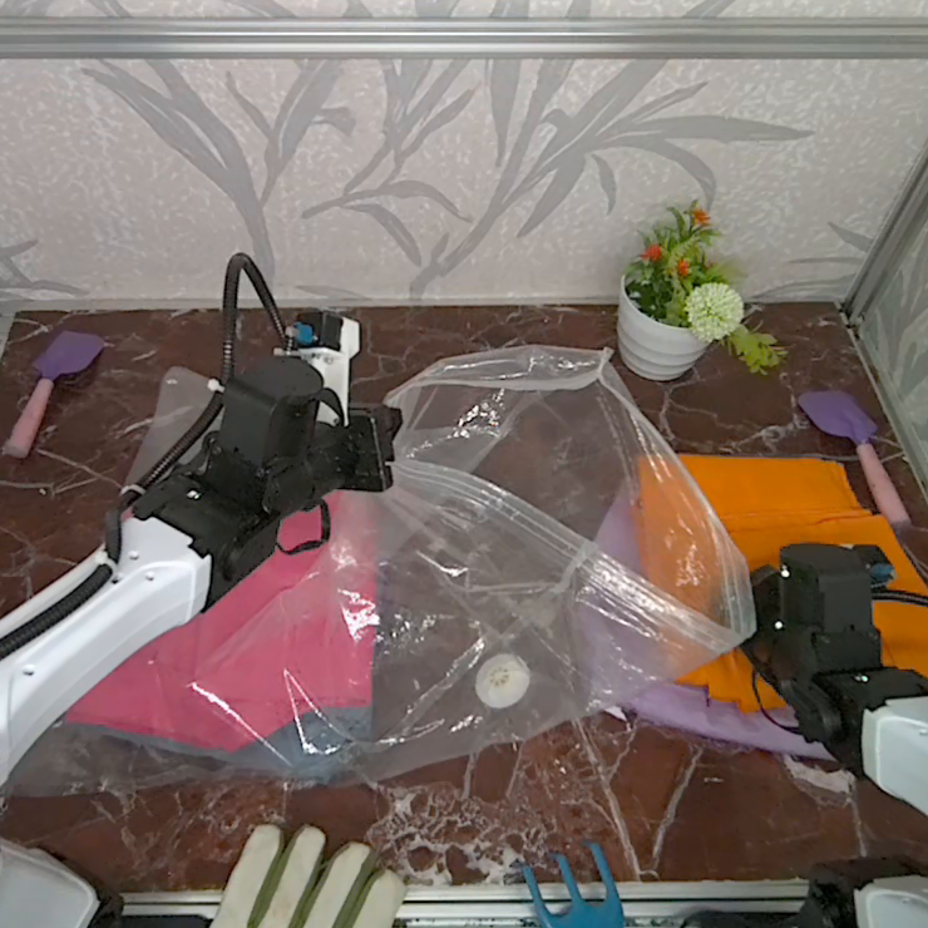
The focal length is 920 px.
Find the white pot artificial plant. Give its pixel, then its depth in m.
(676, 300), 1.039 m
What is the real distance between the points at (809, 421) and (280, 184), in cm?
70.2
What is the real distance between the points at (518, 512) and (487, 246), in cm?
50.7
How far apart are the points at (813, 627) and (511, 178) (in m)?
0.64
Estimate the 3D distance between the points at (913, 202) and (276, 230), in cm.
78.1
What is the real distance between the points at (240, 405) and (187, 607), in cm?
13.6
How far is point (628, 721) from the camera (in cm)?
88.5
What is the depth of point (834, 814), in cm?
83.2
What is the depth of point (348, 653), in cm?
82.2
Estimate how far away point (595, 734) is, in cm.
87.6
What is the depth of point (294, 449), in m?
0.65
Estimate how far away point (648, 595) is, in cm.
74.1
